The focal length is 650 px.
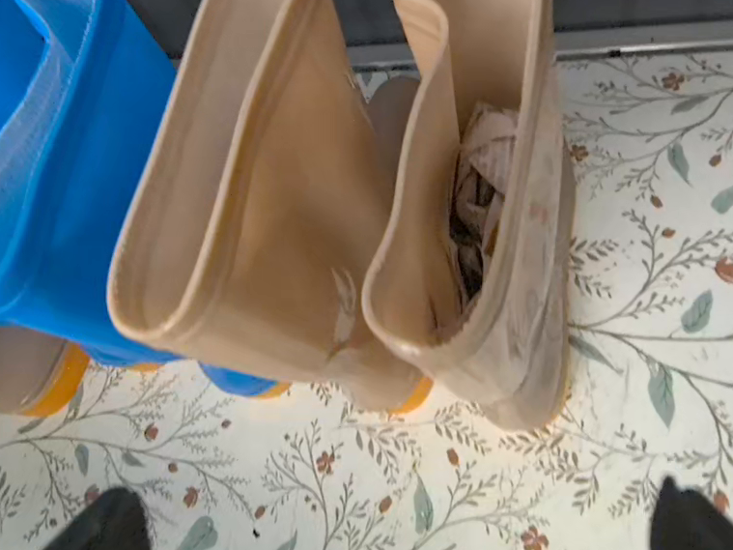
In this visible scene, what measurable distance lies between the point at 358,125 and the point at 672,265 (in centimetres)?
25.5

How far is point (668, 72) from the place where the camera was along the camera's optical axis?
0.48 m

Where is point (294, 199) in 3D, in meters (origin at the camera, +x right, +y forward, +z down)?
(-0.029, 0.267, -0.030)

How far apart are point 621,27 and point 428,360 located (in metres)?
0.46

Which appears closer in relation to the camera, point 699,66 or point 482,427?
point 482,427

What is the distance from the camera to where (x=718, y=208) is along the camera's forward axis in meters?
0.44

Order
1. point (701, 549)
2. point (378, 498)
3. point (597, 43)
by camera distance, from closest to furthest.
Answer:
point (701, 549) → point (378, 498) → point (597, 43)

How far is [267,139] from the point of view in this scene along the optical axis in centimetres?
24.2

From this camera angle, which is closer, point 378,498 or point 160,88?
point 160,88

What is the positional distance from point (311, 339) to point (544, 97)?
0.14 m

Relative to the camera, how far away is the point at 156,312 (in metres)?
0.22

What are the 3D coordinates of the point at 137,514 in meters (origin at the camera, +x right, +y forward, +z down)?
(-0.033, 0.104, 0.031)

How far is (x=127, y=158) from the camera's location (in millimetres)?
289

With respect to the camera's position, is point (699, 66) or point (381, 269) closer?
point (381, 269)

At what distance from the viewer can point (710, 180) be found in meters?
0.45

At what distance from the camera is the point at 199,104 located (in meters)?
0.24

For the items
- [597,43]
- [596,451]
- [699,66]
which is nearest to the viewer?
[596,451]

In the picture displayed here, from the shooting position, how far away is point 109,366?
532mm

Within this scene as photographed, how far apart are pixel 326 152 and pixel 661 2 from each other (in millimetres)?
371

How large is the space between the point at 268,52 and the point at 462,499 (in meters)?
0.30

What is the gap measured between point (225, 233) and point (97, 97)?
0.10 m

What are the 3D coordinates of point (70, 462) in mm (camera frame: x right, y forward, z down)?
(-213, 515, 121)

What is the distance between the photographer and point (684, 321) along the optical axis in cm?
42.3
